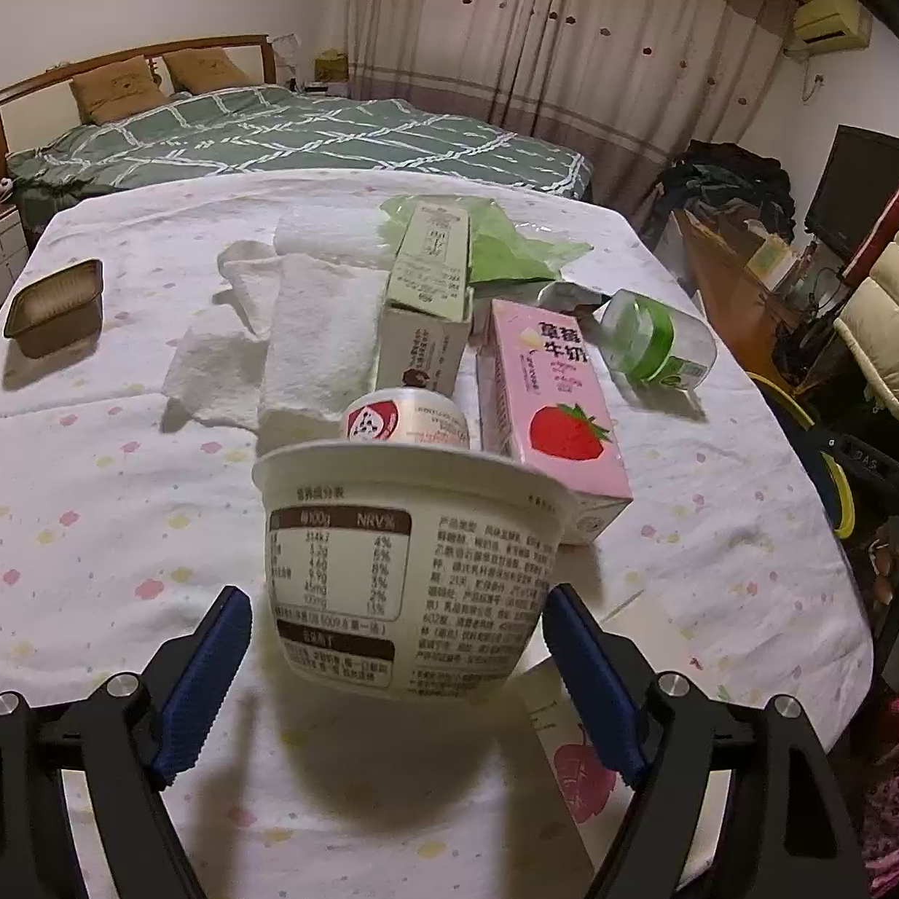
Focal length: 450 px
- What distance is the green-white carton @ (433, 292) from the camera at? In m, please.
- 0.155 m or so.
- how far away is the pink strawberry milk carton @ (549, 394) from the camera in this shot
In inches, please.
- 7.2 in.
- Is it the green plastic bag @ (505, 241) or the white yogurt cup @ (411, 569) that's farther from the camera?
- The green plastic bag.
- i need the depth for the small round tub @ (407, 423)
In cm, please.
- Roughly 13.8 cm from the viewpoint.
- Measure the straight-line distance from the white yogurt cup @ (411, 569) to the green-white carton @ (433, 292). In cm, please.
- I get 11.1 cm.
